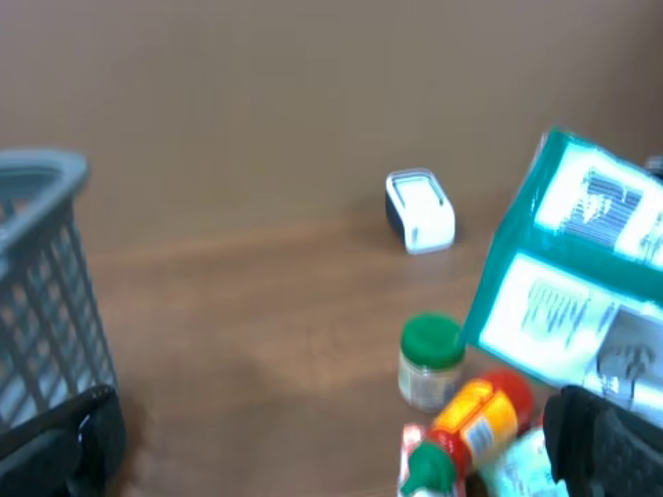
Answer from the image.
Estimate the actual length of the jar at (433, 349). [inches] 4.1
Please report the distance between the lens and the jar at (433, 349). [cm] 44.4
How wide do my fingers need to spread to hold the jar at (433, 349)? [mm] 63
